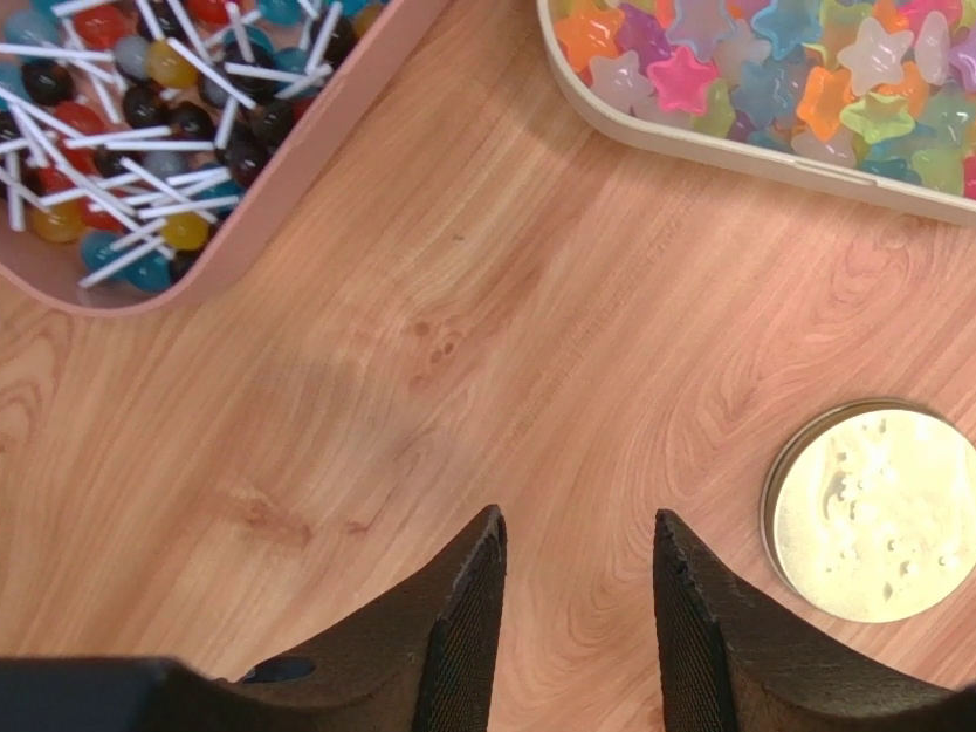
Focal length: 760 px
Input: Quick check: width of the round gold lid at (879, 513)? Round it.
Output: 8 cm
Input: Could you estimate how far the round gold lid at (879, 513) is from the camera? Round it.
Output: 28 cm
